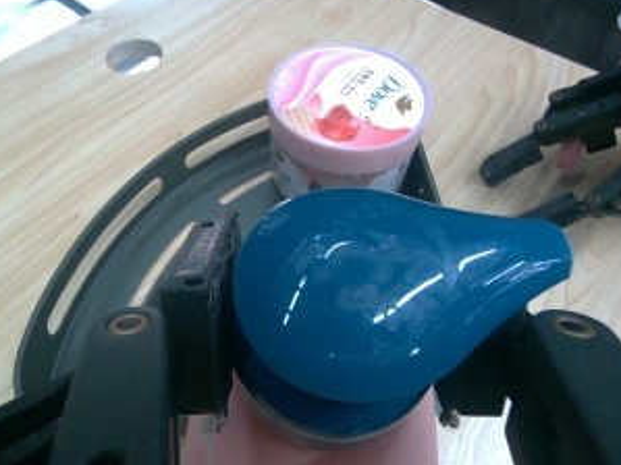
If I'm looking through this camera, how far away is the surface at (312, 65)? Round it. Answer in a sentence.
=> It's roughly 0.28 meters from the lens.
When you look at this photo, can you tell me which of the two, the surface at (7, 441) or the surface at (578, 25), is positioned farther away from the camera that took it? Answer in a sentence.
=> The surface at (578, 25) is more distant.
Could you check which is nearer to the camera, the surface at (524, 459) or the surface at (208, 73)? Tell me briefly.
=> Should be the surface at (524, 459).
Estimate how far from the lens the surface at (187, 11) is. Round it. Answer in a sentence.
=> The depth is 0.43 meters.
